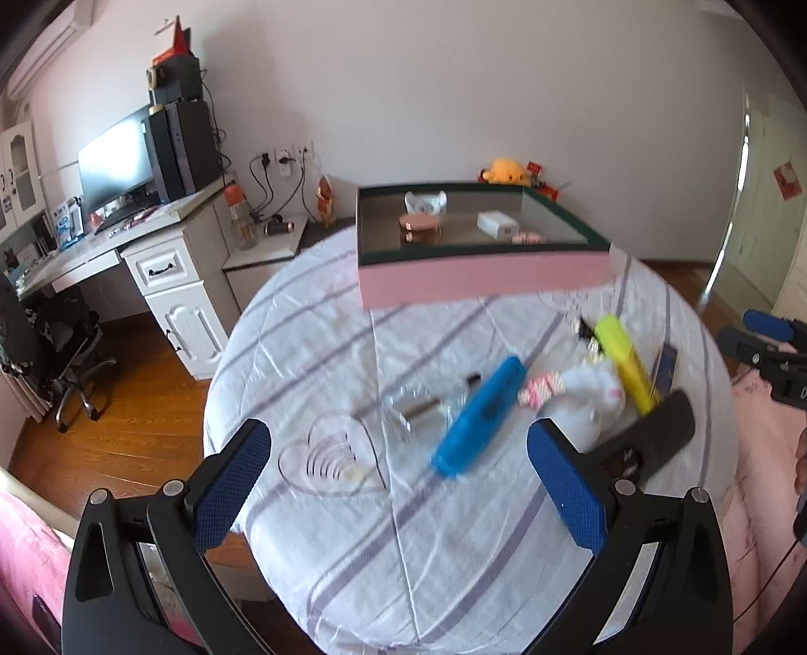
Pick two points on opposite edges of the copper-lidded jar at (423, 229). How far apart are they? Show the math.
Real size: about 4.3 cm
Edge pixels: (400, 229), (440, 229)
Apparent size = 440 - 400 = 40 px
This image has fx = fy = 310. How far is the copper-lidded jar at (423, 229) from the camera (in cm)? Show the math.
Distance = focal length * real size / apparent size = 310 * 4.3 / 40 = 33.3 cm
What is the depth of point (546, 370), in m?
0.229
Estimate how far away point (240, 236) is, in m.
1.102
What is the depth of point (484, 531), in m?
0.140
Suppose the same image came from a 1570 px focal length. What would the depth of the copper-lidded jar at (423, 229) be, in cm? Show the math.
Distance = focal length * real size / apparent size = 1570 * 4.3 / 40 = 168.8 cm
